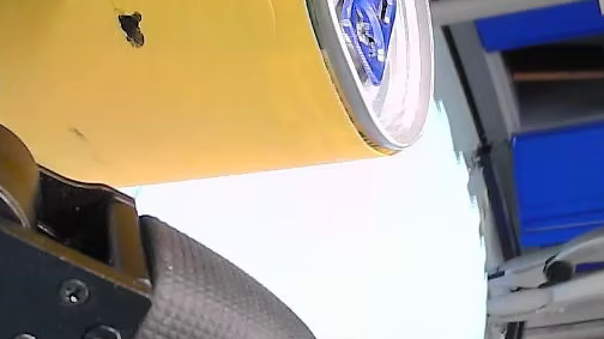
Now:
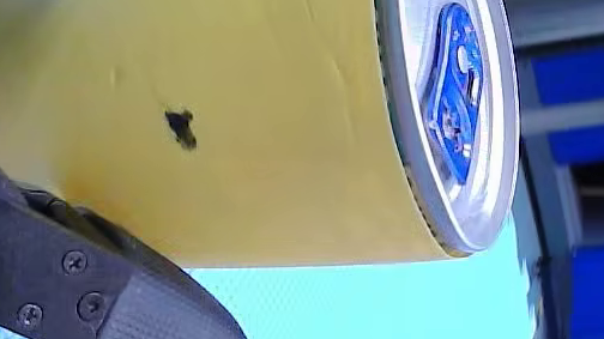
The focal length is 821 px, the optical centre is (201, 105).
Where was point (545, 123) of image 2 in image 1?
[471, 11]
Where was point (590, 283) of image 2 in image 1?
[534, 168]
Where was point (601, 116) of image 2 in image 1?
[527, 2]
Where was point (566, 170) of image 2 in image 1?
[497, 57]
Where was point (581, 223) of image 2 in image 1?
[518, 109]
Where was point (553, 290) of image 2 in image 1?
[496, 177]
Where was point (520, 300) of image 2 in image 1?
[461, 191]
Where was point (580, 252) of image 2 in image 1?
[520, 138]
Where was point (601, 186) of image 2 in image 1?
[534, 70]
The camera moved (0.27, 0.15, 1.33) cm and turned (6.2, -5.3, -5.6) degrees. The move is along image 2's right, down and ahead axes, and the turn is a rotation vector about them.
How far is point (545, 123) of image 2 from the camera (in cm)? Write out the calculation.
Match in image 1: (471, 11)
Lens distortion: too large to triangulate
Estimated depth ≈ 177.1 cm
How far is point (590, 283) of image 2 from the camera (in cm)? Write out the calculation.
Match in image 1: (534, 168)
Lens distortion: too large to triangulate
Estimated depth ≈ 280.0 cm
